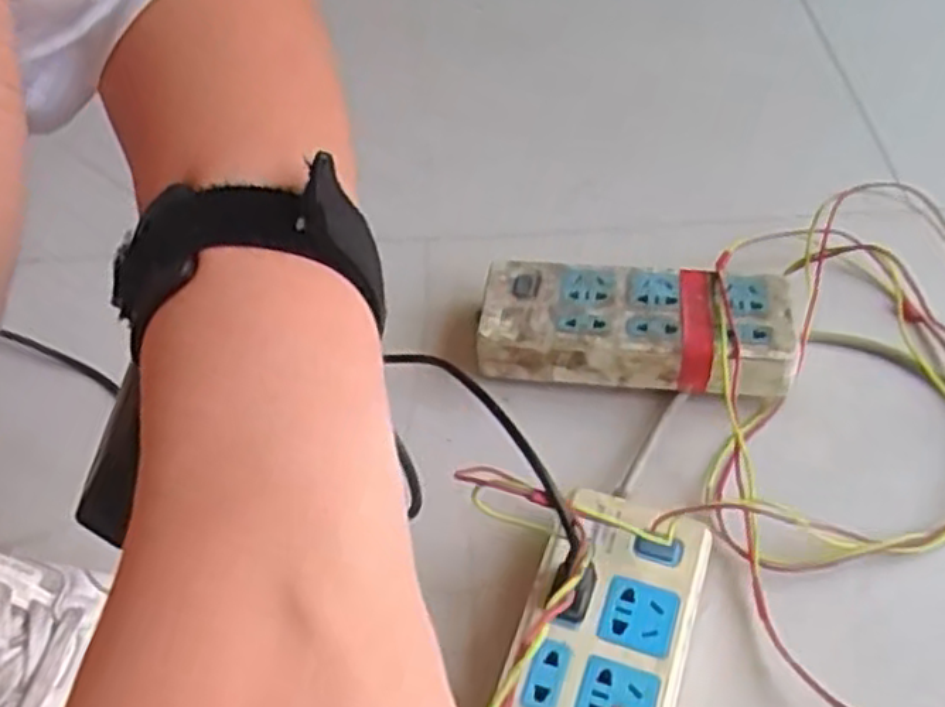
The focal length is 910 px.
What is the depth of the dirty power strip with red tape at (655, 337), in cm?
56.1
